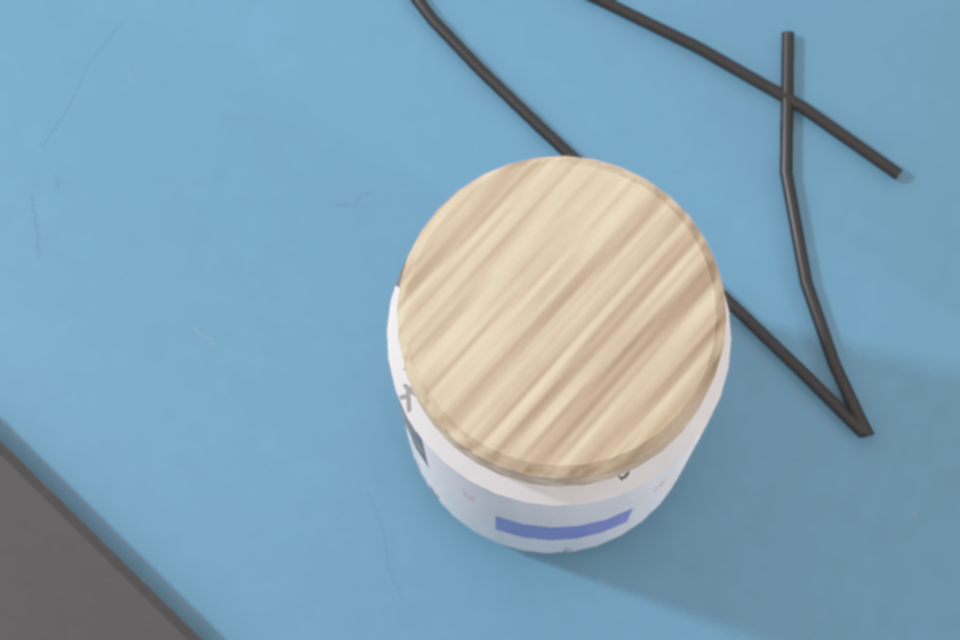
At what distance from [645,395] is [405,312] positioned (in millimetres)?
46

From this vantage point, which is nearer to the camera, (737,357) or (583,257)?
(583,257)

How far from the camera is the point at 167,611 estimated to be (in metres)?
0.50

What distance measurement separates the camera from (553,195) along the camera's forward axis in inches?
16.23

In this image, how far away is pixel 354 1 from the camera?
536 mm

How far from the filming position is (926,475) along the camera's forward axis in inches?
20.12

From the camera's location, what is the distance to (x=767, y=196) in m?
0.53

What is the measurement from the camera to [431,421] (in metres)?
0.41

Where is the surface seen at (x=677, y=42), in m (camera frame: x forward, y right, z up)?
(0.531, 0.047, 0.066)

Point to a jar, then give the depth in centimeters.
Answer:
[557,351], 40.6 centimeters

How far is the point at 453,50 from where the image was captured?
53.2 cm

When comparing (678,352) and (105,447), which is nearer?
(678,352)

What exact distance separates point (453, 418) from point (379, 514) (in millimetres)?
111

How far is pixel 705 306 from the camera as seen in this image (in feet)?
1.34

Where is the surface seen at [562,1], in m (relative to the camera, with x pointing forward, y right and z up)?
(0.536, 0.020, 0.076)

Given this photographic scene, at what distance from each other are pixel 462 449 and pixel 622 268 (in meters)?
0.04

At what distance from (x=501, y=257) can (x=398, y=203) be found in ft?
0.39

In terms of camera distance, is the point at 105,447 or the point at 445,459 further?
the point at 105,447
